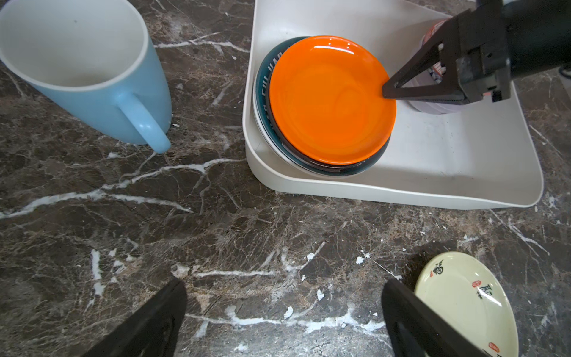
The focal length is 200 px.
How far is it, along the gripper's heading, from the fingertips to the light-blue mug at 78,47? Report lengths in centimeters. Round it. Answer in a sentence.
Counting only the direction the gripper points, the light-blue mug at 78,47 is ahead of the jaw tips by 13 cm.
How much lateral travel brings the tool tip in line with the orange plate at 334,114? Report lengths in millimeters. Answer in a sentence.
The horizontal offset in the image from the tool tip to the orange plate at 334,114 is 64 mm right.
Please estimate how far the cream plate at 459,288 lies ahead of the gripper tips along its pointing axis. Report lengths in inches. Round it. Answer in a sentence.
The gripper's remaining advance to be level with the cream plate at 459,288 is 4 in.
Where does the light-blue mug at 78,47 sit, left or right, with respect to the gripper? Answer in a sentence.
In the photo, the light-blue mug at 78,47 is found to the left of the gripper.
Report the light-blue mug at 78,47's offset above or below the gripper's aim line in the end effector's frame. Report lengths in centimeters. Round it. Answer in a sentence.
The up/down move of the end effector in its own frame that lines it up with the light-blue mug at 78,47 is 10 cm up.
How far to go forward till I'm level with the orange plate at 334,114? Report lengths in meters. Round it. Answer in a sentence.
The forward distance from the fingertips along the gripper's pointing direction to the orange plate at 334,114 is 0.18 m.
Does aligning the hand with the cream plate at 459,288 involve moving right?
Yes.
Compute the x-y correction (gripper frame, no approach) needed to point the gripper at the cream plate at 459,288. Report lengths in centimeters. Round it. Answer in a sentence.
The sideways and vertical offset from the gripper's axis to the cream plate at 459,288 is 24 cm right and 15 cm down.
